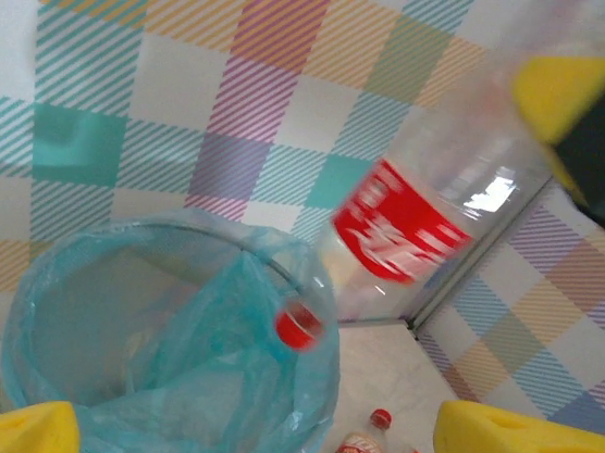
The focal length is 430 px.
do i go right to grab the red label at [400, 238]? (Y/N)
Y
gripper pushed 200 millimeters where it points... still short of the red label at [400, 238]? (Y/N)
N
